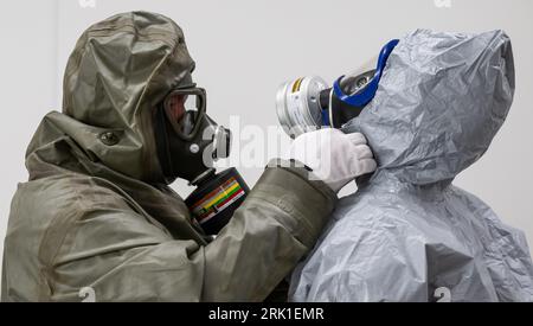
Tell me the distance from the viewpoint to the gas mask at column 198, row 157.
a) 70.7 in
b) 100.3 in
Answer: a
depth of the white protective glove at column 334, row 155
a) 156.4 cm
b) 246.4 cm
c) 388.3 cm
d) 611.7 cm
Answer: a
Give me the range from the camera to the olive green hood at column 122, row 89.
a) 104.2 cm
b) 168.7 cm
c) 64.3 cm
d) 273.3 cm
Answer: b
